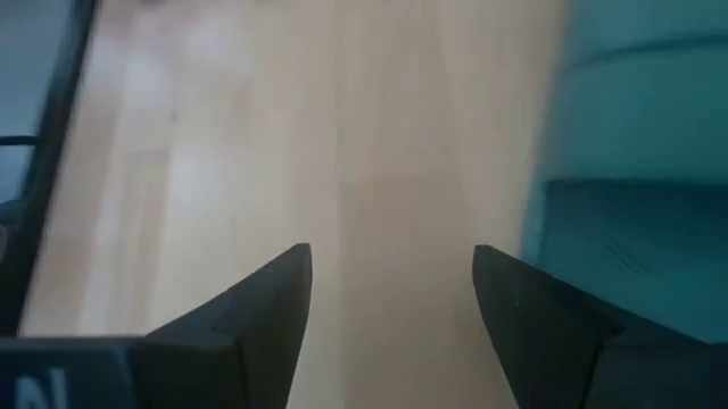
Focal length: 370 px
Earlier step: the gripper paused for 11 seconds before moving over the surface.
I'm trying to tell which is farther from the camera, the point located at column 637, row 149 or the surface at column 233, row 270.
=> the surface at column 233, row 270
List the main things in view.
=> Dark gripper fingers, teal object, wood-look surface, black-edged object
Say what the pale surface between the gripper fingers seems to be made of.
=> It seems to be made of wood or a wood-look laminate.
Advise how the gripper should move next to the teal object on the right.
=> Slowly, without bumping its side.
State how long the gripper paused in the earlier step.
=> The gripper paused for 11 seconds.
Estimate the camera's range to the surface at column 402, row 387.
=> around 4.7 in
